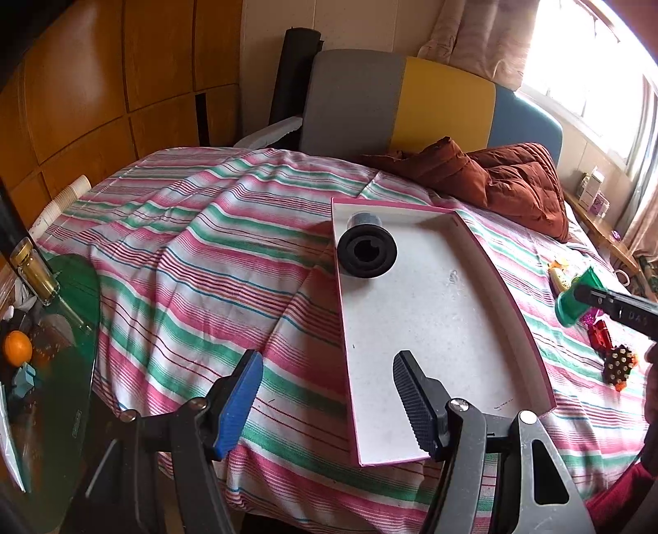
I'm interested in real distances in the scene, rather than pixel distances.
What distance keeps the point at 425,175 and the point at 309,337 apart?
0.391 m

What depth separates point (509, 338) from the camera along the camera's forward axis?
0.217 m

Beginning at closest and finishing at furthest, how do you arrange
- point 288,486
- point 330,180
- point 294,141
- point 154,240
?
1. point 288,486
2. point 154,240
3. point 330,180
4. point 294,141

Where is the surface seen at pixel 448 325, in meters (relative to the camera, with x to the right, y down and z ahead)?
(0.120, 0.038, 0.229)

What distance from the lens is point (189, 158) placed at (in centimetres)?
51.6

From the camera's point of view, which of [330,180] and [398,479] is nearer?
[398,479]

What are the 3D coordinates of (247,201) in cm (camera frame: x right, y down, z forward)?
(-12.3, -13.4, 36.5)

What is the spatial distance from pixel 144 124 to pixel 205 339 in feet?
3.173

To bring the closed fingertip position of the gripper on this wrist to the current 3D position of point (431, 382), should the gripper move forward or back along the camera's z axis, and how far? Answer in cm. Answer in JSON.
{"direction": "back", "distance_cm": 4.3}

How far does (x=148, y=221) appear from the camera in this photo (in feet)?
1.082

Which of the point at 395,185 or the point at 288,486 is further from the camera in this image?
the point at 395,185

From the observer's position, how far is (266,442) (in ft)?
0.494

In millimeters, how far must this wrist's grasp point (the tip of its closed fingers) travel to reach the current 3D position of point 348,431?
77

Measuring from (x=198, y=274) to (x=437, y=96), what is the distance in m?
1.007

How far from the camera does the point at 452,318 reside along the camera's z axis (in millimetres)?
235

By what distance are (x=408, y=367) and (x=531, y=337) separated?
0.622 ft

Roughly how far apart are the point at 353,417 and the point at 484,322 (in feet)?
0.601

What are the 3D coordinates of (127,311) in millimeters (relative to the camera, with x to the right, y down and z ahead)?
(-209, 26, 204)

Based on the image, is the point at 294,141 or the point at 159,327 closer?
the point at 159,327

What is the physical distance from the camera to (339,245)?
0.803ft

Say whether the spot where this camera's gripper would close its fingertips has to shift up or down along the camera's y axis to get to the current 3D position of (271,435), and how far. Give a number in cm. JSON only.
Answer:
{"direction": "down", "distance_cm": 7.1}

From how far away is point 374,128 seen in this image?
844mm

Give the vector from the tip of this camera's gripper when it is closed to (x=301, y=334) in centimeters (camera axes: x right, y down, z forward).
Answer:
(-2.1, 0.6, 8.1)

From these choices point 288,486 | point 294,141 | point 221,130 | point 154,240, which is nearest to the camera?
point 288,486

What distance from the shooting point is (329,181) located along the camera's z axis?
1.353 ft

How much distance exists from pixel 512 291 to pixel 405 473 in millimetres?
270

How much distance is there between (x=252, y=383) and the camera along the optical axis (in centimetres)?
10.6
